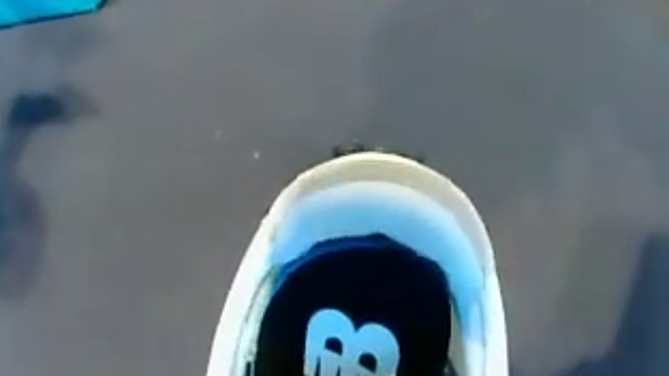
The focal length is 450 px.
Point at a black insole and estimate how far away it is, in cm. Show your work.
Position in the image: (372, 280)
Edge pixels: (261, 322), (447, 345)
Size in the image = √((447 − 261)² + (345 − 322)²) = 187 px
True size ≈ 5.2 cm
Depth = focal length × true size ÷ size in the image = 450 × 5.2 ÷ 187 = 12.5 cm
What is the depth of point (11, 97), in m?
0.234
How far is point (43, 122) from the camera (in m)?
0.229
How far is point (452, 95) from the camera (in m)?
0.215
